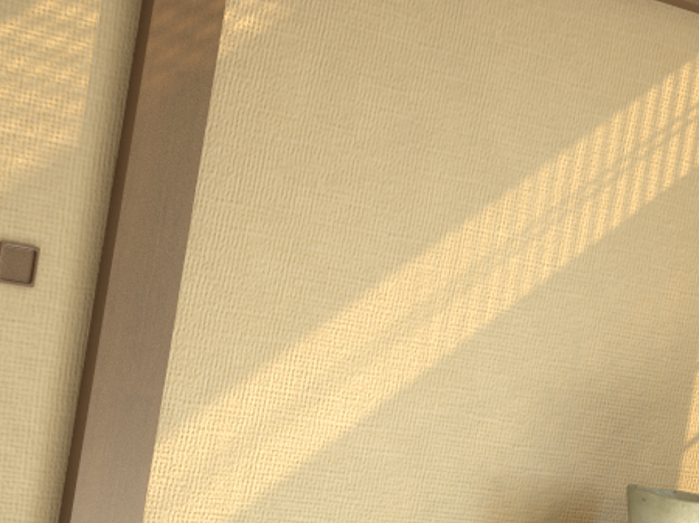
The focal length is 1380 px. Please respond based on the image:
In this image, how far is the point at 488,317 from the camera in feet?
13.0

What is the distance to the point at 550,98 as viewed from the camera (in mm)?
4036

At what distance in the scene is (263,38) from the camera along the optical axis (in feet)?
11.7

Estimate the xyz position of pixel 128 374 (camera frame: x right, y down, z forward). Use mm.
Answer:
(-540, 277, 3324)

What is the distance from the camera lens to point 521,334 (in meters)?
4.01

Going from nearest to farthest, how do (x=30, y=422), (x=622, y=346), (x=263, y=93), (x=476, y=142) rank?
1. (x=30, y=422)
2. (x=263, y=93)
3. (x=476, y=142)
4. (x=622, y=346)

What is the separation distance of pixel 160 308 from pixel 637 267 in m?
1.57

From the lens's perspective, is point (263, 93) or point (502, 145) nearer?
point (263, 93)

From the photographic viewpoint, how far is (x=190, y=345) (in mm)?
3488

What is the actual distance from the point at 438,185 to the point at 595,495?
107cm

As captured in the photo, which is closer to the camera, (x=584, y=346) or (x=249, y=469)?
(x=249, y=469)

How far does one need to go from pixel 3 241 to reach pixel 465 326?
1355mm

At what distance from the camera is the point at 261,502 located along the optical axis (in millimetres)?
3605

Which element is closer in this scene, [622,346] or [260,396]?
[260,396]

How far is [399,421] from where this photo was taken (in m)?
3.81

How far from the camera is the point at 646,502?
12.2 ft

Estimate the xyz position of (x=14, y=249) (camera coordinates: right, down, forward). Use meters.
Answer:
(-0.80, -0.03, 3.25)

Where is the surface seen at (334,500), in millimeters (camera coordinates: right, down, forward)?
(-40, 646, 3717)

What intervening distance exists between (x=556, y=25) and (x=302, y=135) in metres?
0.88

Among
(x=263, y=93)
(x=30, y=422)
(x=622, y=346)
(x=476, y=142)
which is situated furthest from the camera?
(x=622, y=346)

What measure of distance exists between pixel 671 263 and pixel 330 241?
1.18 meters

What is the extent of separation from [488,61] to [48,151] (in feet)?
4.29

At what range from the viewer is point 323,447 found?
12.1 feet
